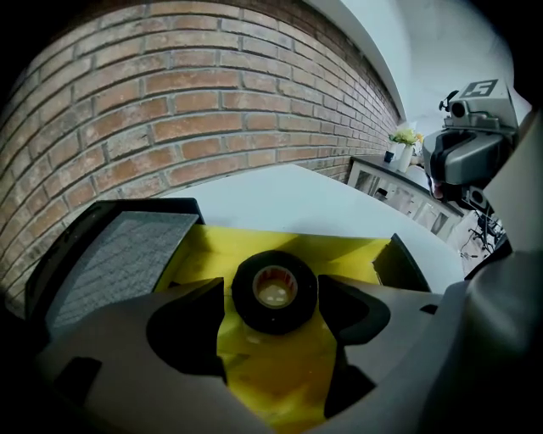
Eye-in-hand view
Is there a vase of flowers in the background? Yes, a vase of flowers is visible in the background.
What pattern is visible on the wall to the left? Rows of bricks with pale mortar lines.
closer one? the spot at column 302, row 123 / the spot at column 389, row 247 spot at column 389, row 247
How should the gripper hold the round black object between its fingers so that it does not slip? Grip opposite sides firmly and evenly.
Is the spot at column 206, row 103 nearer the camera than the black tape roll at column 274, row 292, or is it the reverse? black tape roll at column 274, row 292
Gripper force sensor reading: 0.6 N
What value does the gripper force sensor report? The gripper force sensor reports 0.6 N.
